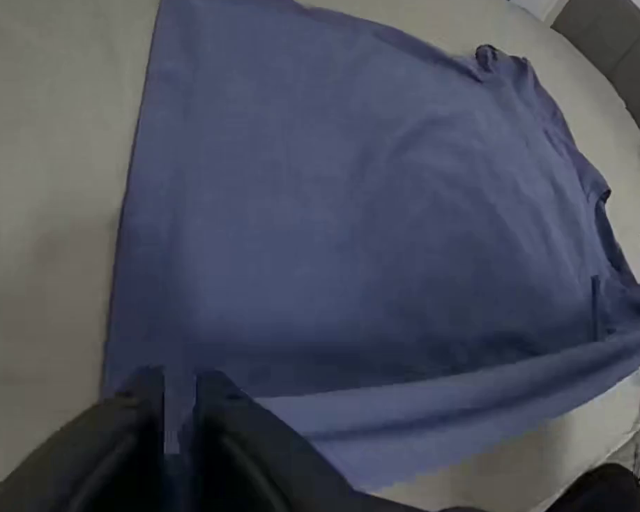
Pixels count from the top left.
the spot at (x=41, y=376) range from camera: 0.158 m
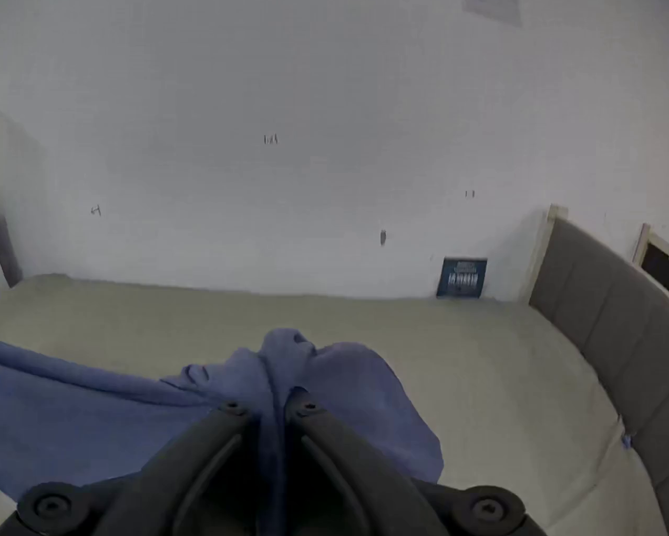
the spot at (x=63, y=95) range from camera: 0.595 m
